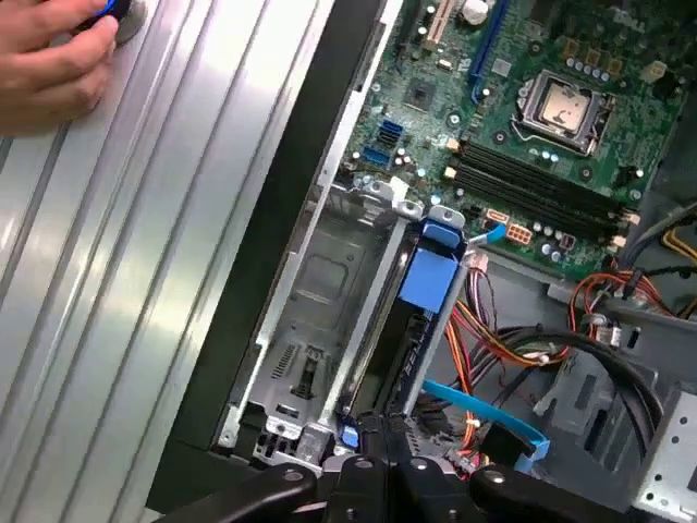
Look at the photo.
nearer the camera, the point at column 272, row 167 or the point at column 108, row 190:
the point at column 272, row 167
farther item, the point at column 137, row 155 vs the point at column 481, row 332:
the point at column 137, row 155
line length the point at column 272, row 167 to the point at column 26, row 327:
320 millimetres
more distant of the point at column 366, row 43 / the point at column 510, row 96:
the point at column 510, row 96
